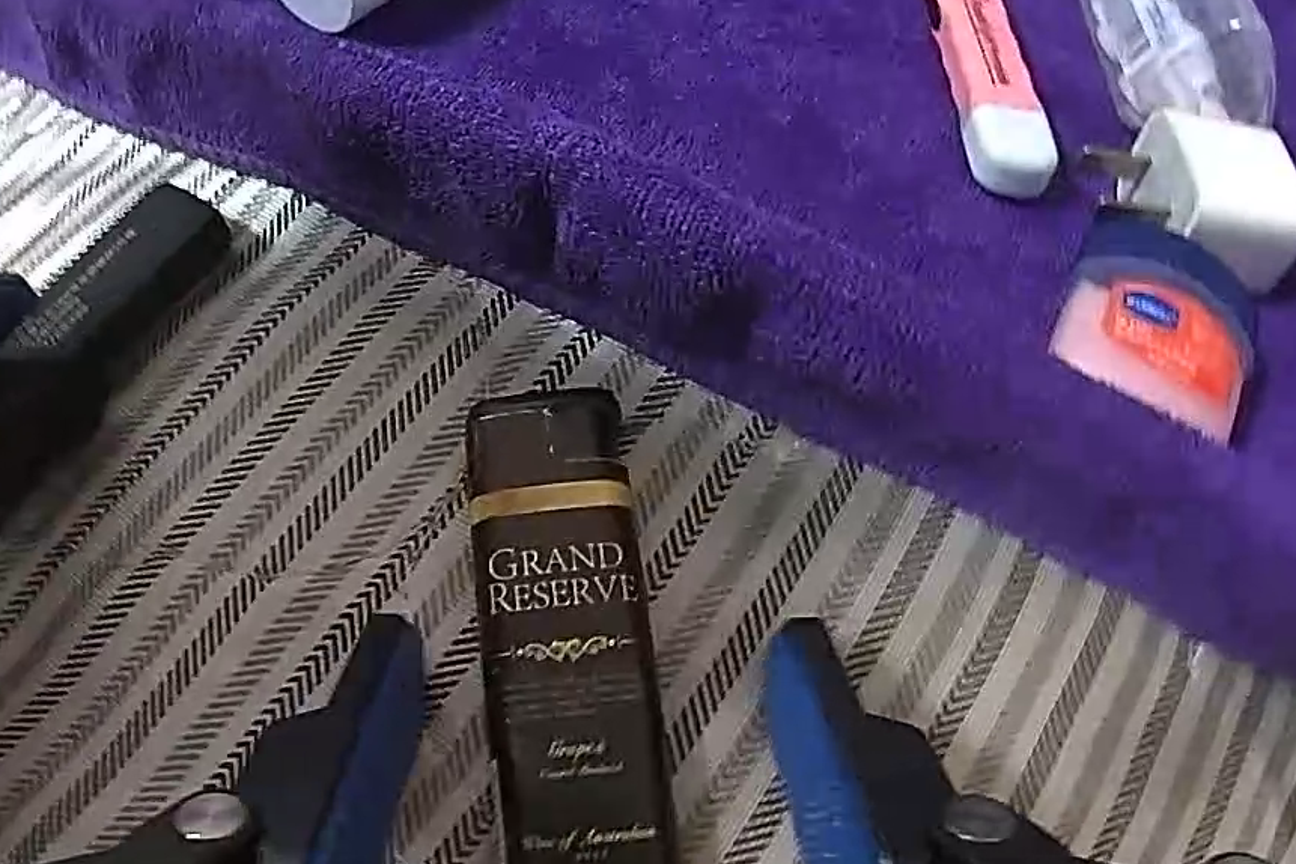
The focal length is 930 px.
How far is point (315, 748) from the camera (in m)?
0.087
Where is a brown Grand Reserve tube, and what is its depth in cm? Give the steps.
Position in the image: (572, 688)
Opposite edges: (486, 680), (653, 663)
Size in pixels = √((653 − 486)² + (680 − 663)²) = 168 px
Real size ≈ 2.2 cm
Distance from the camera = focal length × real size / size in pixels = 930 × 2.2 / 168 = 12.2 cm
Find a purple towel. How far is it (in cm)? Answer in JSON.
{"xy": [672, 112], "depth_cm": 17.1}
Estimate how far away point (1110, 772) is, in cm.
11.3
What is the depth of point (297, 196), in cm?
16.6
